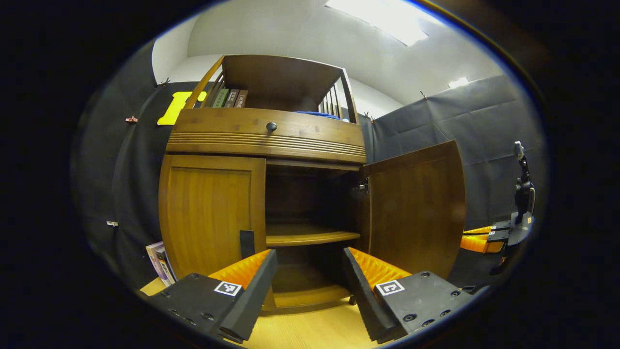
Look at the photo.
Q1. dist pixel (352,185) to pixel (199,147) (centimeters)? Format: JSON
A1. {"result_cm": 46.3}

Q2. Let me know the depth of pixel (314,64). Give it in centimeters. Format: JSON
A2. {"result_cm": 56.1}

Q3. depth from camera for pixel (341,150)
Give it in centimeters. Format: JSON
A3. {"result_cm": 42.5}

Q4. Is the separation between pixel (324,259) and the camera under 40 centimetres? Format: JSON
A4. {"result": false}

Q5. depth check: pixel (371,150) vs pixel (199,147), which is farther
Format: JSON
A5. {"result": "pixel (371,150)"}

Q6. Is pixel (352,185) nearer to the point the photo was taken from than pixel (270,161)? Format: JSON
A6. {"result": false}

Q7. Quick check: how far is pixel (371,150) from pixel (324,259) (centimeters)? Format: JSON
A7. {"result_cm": 116.3}

